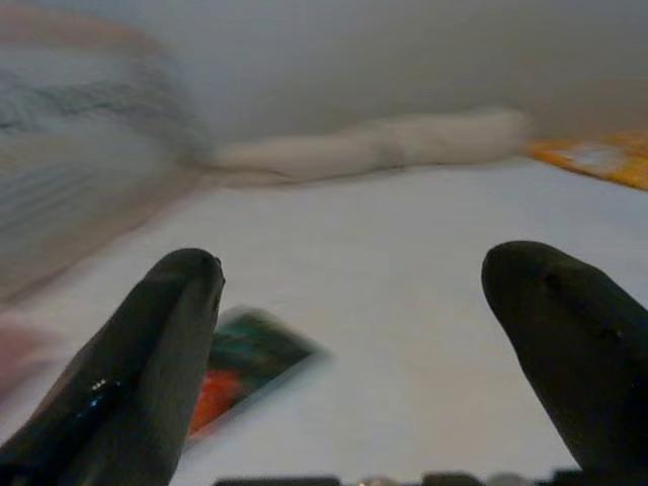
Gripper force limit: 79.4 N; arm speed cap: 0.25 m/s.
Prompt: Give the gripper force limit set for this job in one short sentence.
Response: The gripper force limit is 79.4 N.

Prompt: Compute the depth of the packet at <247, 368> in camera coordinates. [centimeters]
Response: 40.8

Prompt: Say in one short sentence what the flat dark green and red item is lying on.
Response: The flat dark green and red item is lying on a white surface.

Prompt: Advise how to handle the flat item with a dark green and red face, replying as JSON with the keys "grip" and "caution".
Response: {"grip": "pinch gently across opposite edges", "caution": "approach slowly and avoid pressing hard into the surface below"}

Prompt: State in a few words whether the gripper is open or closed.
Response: The gripper is open.

